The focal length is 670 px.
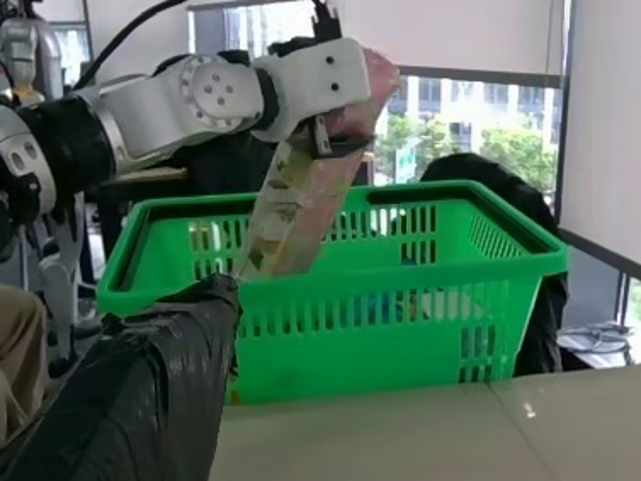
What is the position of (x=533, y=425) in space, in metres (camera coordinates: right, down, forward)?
(0.175, 0.153, 0.536)

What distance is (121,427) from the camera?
66 mm

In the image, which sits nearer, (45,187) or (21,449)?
(21,449)

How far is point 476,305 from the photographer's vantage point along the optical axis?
1.862 feet

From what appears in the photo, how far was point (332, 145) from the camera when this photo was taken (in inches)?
20.07

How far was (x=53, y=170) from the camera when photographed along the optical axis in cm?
39.2

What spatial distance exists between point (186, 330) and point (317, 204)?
0.495m

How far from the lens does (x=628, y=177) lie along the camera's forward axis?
1089 millimetres

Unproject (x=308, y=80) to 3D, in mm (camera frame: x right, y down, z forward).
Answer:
(-7, -107, 457)

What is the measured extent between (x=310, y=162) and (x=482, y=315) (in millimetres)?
197

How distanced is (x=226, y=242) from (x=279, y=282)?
0.262 metres

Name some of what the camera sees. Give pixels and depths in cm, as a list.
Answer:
- pink carton [301, 199]: 56.0 cm
- green basket [364, 296]: 55.2 cm

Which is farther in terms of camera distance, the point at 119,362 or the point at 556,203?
the point at 556,203

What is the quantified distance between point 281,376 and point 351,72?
26.4cm

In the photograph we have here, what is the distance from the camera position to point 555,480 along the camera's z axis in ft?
1.529

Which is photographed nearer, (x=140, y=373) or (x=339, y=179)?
(x=140, y=373)

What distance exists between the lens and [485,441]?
0.520 m

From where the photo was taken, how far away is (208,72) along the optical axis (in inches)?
17.05
